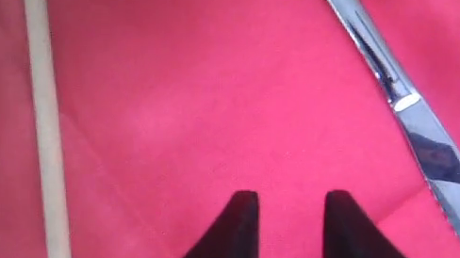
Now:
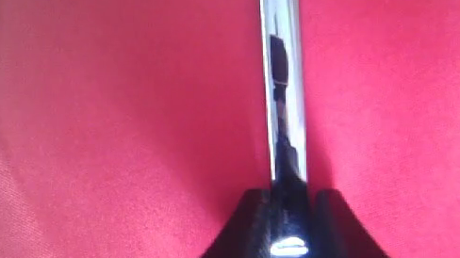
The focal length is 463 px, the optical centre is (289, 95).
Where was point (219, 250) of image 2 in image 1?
on the gripper
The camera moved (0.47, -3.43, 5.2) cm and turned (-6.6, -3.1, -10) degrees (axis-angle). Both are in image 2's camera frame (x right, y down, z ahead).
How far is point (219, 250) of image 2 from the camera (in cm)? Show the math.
Match in image 1: it moves with the camera, so can't triangulate
Estimated depth ≈ 8.6 cm
